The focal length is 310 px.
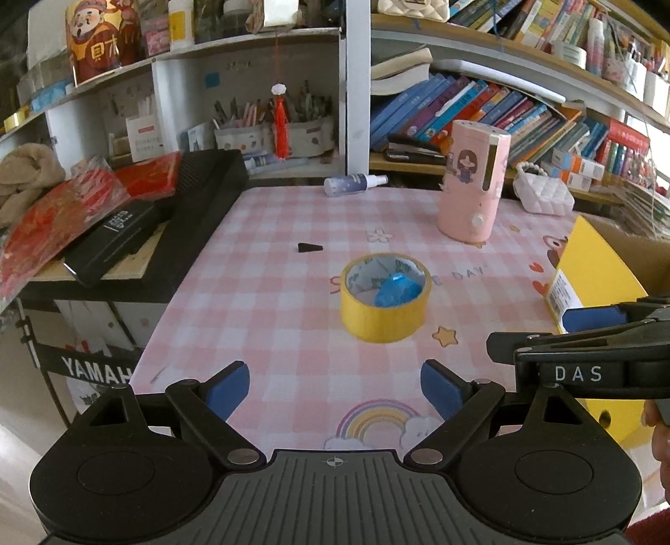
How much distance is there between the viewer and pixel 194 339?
0.925ft

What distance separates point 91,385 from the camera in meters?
0.716

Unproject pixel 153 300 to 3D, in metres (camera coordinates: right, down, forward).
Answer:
(-0.234, 0.015, 0.353)

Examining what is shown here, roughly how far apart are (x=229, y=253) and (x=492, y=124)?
1.900ft

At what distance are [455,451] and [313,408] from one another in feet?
0.607

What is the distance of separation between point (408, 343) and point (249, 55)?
0.797m

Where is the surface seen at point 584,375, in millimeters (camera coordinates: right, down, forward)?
(96, 34, 90)

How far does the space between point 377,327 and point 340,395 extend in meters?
0.069

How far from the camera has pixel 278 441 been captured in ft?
0.686

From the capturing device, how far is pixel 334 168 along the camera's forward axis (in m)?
0.641

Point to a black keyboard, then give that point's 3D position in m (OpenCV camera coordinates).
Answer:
[201,197], at (-0.210, -0.142, 0.441)

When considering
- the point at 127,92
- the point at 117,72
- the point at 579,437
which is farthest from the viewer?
the point at 127,92

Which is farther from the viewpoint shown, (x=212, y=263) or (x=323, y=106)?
(x=323, y=106)

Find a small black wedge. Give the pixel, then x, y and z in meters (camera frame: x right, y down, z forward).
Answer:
(309, 248), at (-0.035, -0.051, 0.397)

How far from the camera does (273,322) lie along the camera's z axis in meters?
0.302

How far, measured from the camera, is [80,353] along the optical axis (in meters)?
0.699

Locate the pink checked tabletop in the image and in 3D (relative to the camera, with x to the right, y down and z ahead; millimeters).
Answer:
(268,294), at (-73, 5, 334)

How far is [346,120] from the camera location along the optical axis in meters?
0.494

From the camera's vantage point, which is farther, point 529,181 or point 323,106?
point 323,106

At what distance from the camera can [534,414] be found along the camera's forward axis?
0.068m
